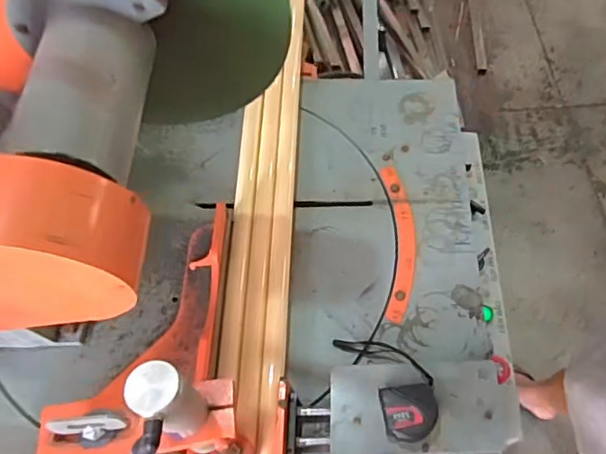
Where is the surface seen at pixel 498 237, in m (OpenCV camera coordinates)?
(0.571, 0.029, 1.547)

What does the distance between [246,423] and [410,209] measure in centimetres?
37.1

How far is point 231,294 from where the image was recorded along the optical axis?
0.75m

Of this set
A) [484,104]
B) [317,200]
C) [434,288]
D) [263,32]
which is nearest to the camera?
[263,32]

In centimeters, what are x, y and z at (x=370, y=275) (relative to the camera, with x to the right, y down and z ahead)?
(9.6, 6.7, 76.4)

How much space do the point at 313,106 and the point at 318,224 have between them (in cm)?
22.7

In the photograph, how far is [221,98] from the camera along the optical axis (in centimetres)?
64.5

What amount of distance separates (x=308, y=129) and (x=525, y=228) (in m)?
0.94

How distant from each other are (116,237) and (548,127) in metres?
1.70

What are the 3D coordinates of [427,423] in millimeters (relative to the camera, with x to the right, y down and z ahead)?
(137, 217, 589)

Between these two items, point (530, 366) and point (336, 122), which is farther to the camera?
point (530, 366)

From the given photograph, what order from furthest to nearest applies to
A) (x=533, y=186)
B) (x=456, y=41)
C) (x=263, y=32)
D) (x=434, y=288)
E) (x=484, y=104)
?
(x=456, y=41), (x=484, y=104), (x=533, y=186), (x=434, y=288), (x=263, y=32)

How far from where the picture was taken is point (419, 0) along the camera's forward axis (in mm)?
1996

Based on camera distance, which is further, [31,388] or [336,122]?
[336,122]

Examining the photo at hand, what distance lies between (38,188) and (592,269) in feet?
4.92

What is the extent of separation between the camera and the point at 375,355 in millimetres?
696

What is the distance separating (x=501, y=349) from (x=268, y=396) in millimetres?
350

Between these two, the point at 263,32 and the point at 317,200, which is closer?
the point at 263,32

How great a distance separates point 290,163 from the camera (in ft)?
2.73

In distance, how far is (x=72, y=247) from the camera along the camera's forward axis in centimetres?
36.3

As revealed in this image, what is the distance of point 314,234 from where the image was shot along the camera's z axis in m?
0.80

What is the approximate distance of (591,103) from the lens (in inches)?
71.86

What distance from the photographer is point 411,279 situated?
751 mm
